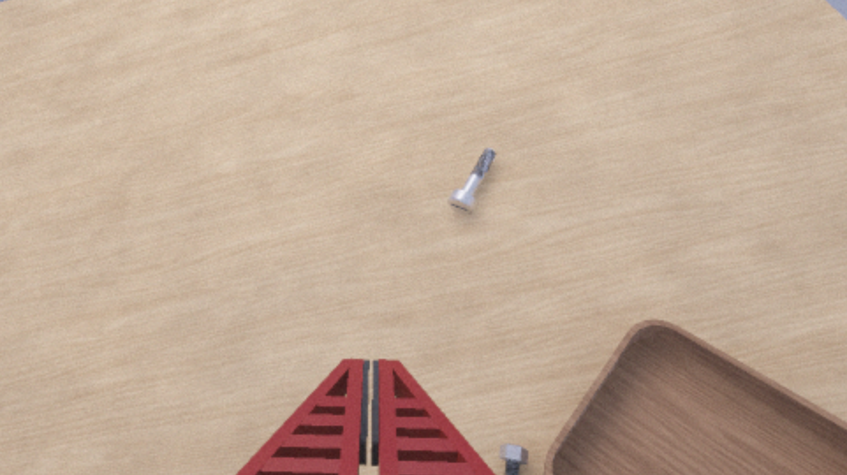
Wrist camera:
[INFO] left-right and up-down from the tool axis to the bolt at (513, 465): 2.8 inches to the right / 5.7 inches down.
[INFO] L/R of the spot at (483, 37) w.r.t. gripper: Right.
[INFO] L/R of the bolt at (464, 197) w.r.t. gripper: Right.
